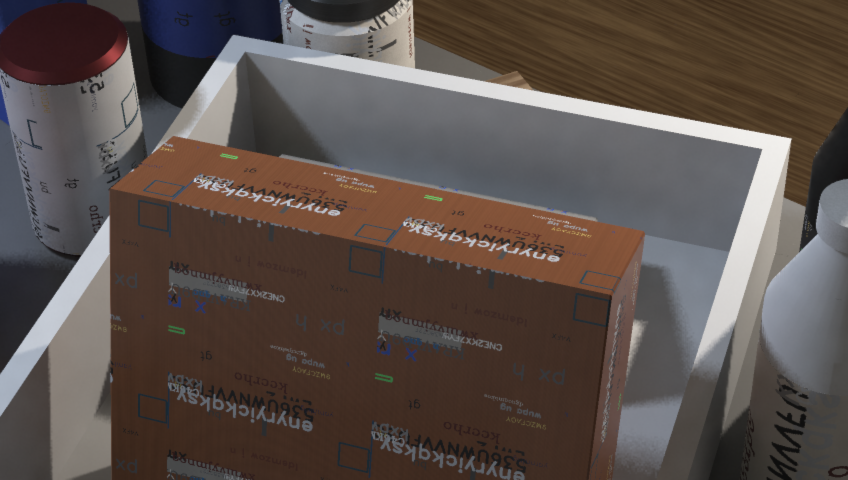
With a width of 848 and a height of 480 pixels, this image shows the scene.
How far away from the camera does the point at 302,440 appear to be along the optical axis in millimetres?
788

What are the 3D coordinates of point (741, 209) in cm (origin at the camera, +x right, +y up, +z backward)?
(16.1, 1.5, -95.7)

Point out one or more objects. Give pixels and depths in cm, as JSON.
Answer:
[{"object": "can", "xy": [70, 117], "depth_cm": 92.5}]

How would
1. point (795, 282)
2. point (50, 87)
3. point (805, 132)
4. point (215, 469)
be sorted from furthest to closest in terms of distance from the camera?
point (805, 132) → point (50, 87) → point (215, 469) → point (795, 282)

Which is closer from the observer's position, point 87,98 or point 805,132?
point 87,98

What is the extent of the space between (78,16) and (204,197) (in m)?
0.22

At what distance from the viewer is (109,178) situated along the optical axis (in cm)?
95.8

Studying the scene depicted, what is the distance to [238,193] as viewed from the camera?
2.531 feet

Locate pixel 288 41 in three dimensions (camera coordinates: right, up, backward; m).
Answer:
(-0.073, 0.107, -1.013)

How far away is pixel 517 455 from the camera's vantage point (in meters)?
0.76

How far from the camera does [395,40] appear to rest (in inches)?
39.51

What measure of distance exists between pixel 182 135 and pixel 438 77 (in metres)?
0.14

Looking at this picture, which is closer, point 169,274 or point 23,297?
point 169,274

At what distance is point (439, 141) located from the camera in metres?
0.99

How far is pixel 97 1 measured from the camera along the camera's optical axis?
1.16 metres

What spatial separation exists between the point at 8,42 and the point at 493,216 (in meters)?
0.30

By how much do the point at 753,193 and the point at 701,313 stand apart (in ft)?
0.25

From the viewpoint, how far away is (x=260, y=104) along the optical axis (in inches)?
40.12
